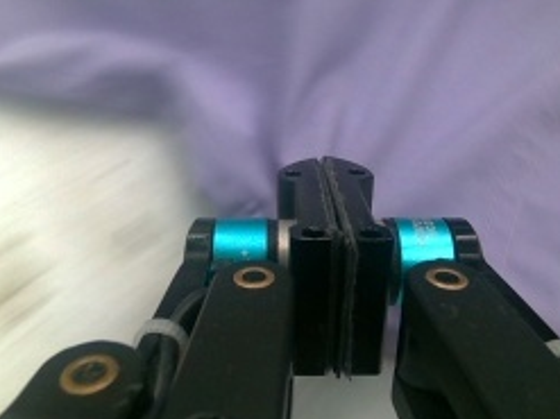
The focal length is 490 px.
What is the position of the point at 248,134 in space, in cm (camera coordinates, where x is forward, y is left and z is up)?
(12.4, 0.8, 1.9)

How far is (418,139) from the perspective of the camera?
140 mm

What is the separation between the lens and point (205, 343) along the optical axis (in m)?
0.06

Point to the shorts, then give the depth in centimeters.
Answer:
[477,96], 15.5 centimeters

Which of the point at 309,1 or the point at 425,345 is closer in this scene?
the point at 425,345

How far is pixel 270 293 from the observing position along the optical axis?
72 mm

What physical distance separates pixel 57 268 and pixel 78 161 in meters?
0.03

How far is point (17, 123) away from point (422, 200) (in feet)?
0.37

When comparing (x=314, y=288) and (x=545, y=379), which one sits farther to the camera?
(x=314, y=288)

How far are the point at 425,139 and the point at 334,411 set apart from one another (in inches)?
3.10

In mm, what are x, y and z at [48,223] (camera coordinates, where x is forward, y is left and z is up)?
(122, 57, -3)

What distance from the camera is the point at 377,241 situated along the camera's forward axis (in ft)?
0.26

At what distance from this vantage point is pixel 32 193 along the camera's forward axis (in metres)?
0.12

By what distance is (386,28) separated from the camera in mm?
162

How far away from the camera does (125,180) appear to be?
128mm

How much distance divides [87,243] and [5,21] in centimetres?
7.0

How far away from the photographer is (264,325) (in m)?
0.07

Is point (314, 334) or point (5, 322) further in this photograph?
point (5, 322)
